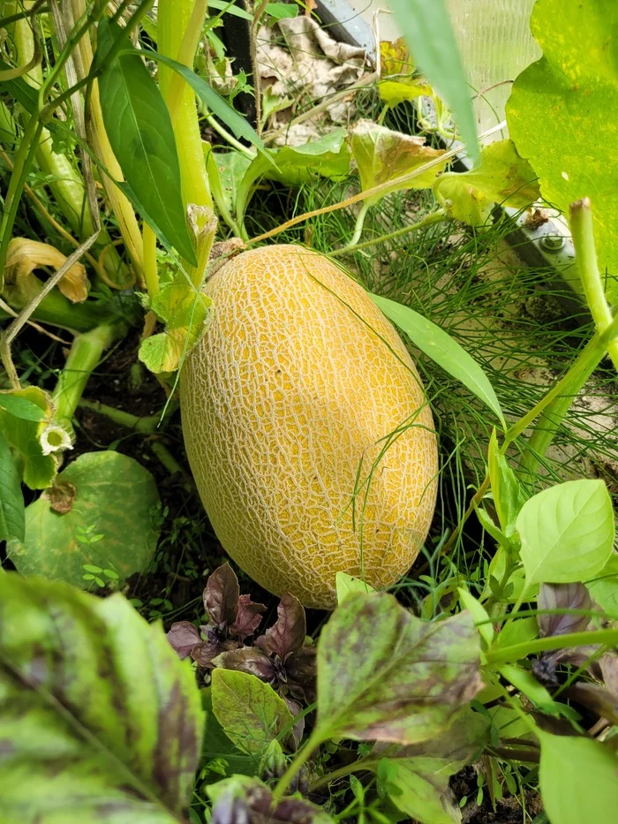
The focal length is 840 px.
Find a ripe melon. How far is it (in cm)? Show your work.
Position in the image: (307, 428)
Opposite edges: (262, 248), (334, 603)
Size in the image = sqrt((334 - 262)**2 + (603 - 248)**2) = 362 px
Actual size ~ 23.5 cm
Depth = focal length * actual size / size in the image = 840 * 23.5 / 362 = 54.5 cm
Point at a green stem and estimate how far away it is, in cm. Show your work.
Position in the image: (397, 232)
Opposite edges: (330, 256), (446, 214)
Size in the image = sqrt((446 - 330)**2 + (256 - 214)**2) = 123 px
Actual size ~ 9.8 cm
Depth = focal length * actual size / size in the image = 840 * 9.8 / 123 = 66.9 cm
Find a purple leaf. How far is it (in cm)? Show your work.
Position in the image: (285, 629)
Opposite edges: (275, 654), (297, 598)
Size in the image = sqrt((297 - 275)**2 + (654 - 598)**2) = 60 px
Actual size ~ 3.3 cm
Depth = focal length * actual size / size in the image = 840 * 3.3 / 60 = 46.2 cm
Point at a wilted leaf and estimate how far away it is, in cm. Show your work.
Position in the image: (394, 671)
Opposite edges: (318, 678), (478, 662)
Size in the image = sqrt((478 - 318)**2 + (678 - 662)**2) = 161 px
Actual size ~ 6.3 cm
Depth = focal length * actual size / size in the image = 840 * 6.3 / 161 = 32.9 cm
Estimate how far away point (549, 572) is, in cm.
37.9
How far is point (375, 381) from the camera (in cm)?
55.4
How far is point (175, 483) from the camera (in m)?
0.687
